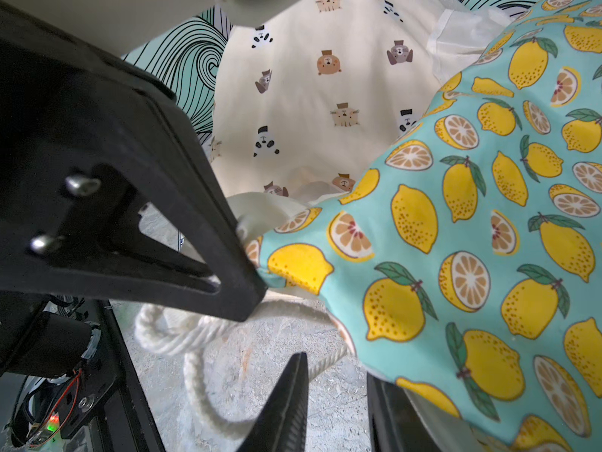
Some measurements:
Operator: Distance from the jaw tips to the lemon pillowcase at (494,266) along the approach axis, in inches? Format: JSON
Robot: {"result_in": 0.7}
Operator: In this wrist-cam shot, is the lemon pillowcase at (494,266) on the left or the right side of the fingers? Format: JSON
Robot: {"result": "right"}
